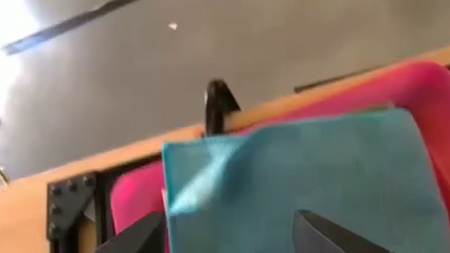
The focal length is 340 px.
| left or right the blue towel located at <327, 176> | Right. |
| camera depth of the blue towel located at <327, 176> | 23cm. |
